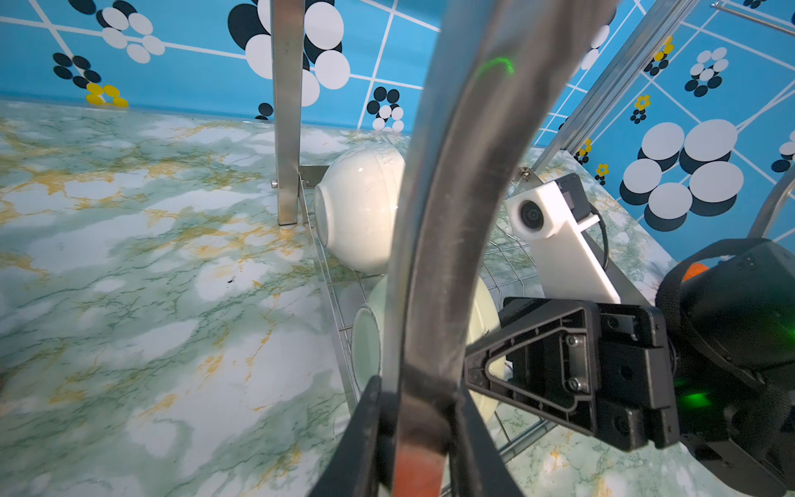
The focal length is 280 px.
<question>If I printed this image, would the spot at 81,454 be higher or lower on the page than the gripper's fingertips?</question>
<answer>lower</answer>
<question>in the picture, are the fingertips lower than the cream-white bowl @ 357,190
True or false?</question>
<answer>true</answer>
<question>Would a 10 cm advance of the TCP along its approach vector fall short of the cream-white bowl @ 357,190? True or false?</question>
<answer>true</answer>
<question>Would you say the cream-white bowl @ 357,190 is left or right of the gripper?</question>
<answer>left</answer>
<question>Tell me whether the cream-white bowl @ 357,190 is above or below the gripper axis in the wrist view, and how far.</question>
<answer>up 1.8 cm</answer>
